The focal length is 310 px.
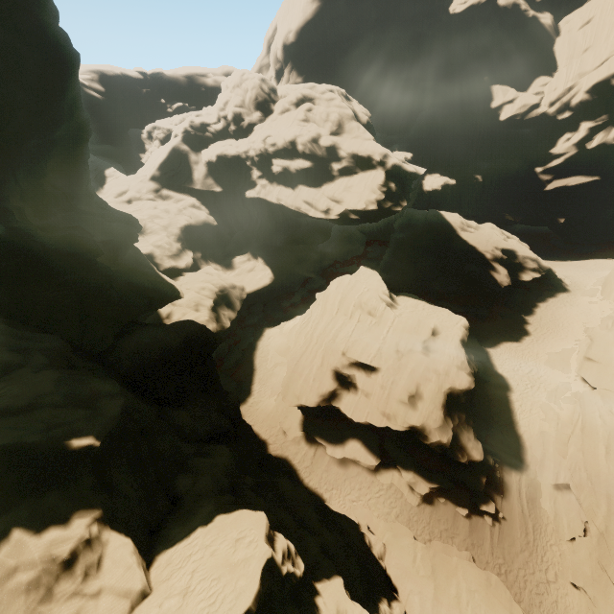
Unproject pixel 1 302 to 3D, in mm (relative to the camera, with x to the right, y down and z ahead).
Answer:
(-16205, -229, 16281)

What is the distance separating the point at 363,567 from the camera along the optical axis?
591 inches

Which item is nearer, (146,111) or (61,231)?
(61,231)

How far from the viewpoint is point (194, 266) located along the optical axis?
37.7 metres

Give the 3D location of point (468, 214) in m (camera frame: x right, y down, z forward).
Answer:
(32.15, -18.41, 61.06)

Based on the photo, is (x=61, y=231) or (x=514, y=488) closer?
(x=61, y=231)

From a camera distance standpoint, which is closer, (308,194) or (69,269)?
(69,269)

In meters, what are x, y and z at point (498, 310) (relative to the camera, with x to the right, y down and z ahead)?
(23.38, 0.41, 37.50)

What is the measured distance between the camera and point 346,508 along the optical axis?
20.7 meters

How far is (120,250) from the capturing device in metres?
23.0

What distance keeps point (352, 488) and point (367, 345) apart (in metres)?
10.4

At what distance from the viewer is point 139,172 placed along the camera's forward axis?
46.0 metres

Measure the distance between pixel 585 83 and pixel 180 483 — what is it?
3048 inches

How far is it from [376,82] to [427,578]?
8802 cm

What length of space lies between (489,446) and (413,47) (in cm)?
8103

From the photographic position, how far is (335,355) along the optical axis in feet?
82.0

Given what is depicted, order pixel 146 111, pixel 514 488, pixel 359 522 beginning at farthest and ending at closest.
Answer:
pixel 146 111 > pixel 514 488 > pixel 359 522

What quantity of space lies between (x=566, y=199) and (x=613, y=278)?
101 ft

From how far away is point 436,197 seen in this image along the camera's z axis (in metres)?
62.2

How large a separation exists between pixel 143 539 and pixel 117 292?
15.3 metres

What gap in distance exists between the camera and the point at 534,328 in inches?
1363

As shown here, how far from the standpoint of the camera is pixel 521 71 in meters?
60.2

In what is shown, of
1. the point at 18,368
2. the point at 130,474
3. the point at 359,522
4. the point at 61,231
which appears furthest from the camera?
the point at 61,231
